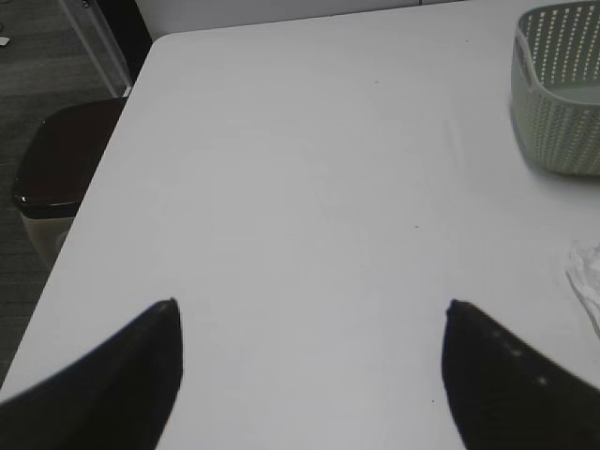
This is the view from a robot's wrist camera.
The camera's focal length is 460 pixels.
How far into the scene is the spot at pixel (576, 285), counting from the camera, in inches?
about 13.6 in

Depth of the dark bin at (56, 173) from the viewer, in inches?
about 28.6 in

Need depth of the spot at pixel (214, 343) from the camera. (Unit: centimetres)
about 35.1 cm

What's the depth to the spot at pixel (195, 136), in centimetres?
about 51.2 cm

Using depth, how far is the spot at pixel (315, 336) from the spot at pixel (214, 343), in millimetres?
about 77 mm

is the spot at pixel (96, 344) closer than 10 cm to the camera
no

